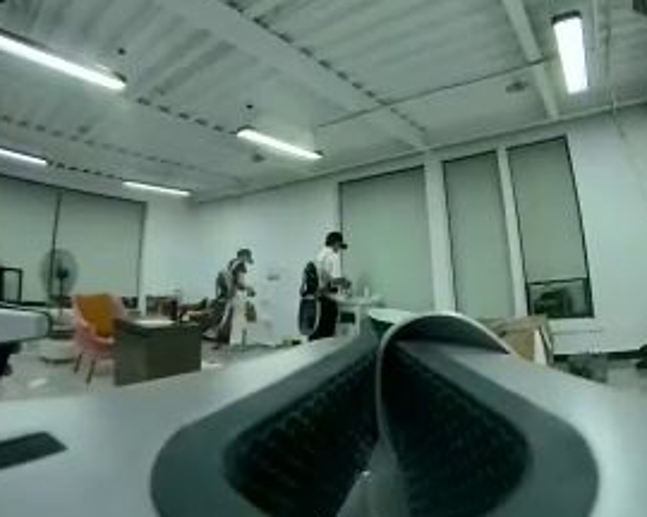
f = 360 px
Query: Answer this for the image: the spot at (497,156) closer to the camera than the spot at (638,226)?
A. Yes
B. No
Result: B. No
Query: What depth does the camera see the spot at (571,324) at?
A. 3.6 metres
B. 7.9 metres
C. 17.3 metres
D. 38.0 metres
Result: A. 3.6 metres
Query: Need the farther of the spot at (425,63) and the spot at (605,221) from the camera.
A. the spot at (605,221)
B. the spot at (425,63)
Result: A. the spot at (605,221)
